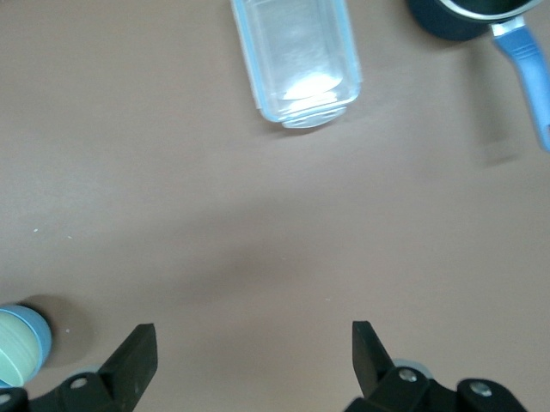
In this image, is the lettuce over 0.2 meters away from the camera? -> I can't find the lettuce in this picture.
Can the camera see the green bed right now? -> no
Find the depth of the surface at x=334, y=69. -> 0.450 meters
